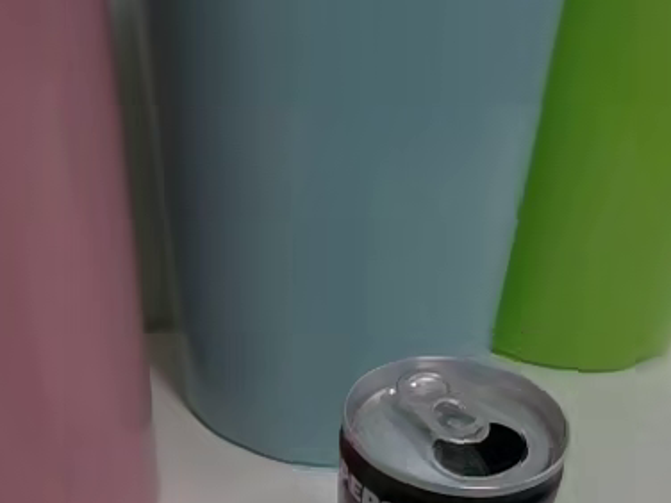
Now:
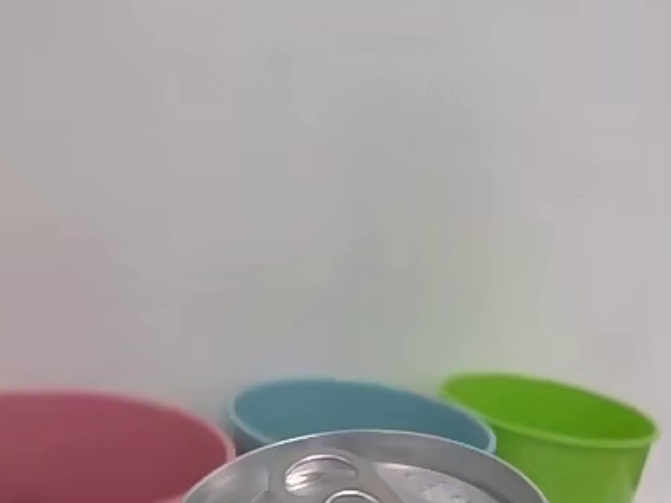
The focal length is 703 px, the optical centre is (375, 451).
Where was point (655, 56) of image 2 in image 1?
out of view
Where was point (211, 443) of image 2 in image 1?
out of view
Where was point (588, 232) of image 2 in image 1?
out of view
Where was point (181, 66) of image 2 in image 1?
out of view
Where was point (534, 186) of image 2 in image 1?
out of view
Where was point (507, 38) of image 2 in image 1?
out of view
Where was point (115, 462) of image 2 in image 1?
out of view
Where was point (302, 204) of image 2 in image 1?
out of view
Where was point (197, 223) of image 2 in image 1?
out of view
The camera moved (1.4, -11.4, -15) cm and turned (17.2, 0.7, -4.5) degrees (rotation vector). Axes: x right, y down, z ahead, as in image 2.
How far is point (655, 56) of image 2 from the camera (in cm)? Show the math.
In image 1: out of view, so can't triangulate
Depth ≈ 56.4 cm
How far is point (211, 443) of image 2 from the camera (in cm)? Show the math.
In image 1: out of view, so can't triangulate
Depth ≈ 37.2 cm
